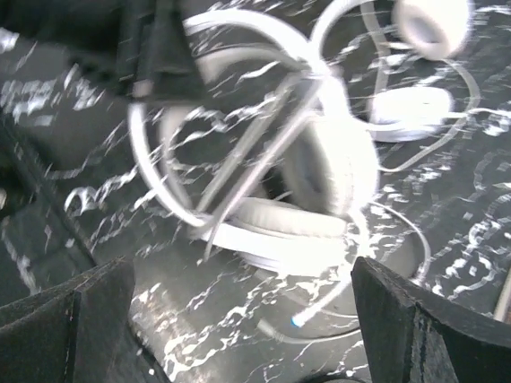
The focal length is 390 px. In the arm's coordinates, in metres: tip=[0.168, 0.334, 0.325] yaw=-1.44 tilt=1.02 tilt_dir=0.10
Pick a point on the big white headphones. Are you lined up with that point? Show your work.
Big white headphones: at (284, 237)
Going straight down, the gripper lands at: (237, 271)
Offset right in the image ≈ 0.038 m
Offset up in the image ≈ 0.026 m
Image right, in the arm's axes = (cos(yaw), sin(yaw)) = (cos(-1.44), sin(-1.44)) = (0.130, -0.991)
Image up, in the arm's axes = (-sin(yaw), cos(yaw)) = (0.991, 0.130)
Move = offset right * image right + offset up * image up = 0.038 * (0.130, -0.991) + 0.026 * (0.991, 0.130) = (0.031, -0.034) m
Goal = tip + move = (0.168, 0.334) + (0.031, -0.034) = (0.199, 0.300) m
Length of the move = sqrt(0.031^2 + (-0.034)^2) = 0.046 m
Lined up (within 0.02 m)? 0.046 >= 0.02, so no
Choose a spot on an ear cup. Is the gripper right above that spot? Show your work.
Ear cup: at (271, 217)
Going straight down, the gripper lands at: (237, 271)
Offset right in the image ≈ 0.027 m
Offset up in the image ≈ 0.043 m
Image right, in the arm's axes = (cos(yaw), sin(yaw)) = (cos(-1.44), sin(-1.44)) = (0.130, -0.991)
Image up, in the arm's axes = (-sin(yaw), cos(yaw)) = (0.991, 0.130)
Move = offset right * image right + offset up * image up = 0.027 * (0.130, -0.991) + 0.043 * (0.991, 0.130) = (0.046, -0.021) m
Goal = tip + move = (0.168, 0.334) + (0.046, -0.021) = (0.214, 0.313) m
Length of the move = sqrt(0.046^2 + (-0.021)^2) = 0.051 m
Lined up (within 0.02 m)? 0.051 >= 0.02, so no
